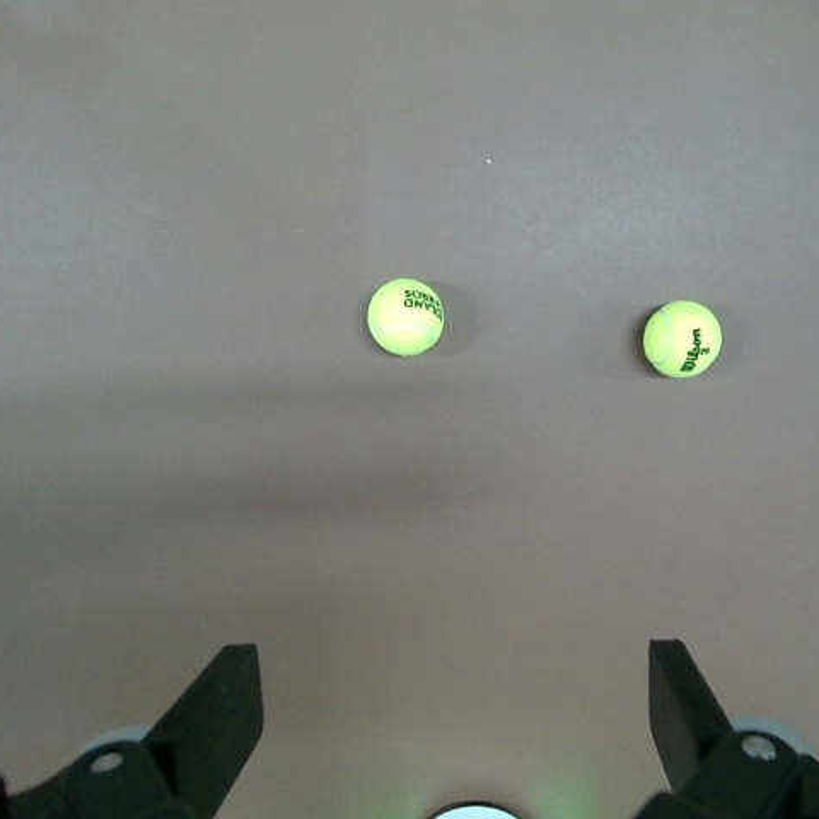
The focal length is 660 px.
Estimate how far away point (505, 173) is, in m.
0.596
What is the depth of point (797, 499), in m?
0.660
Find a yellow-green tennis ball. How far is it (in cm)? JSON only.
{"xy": [683, 336], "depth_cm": 57.8}
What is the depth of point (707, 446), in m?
0.648
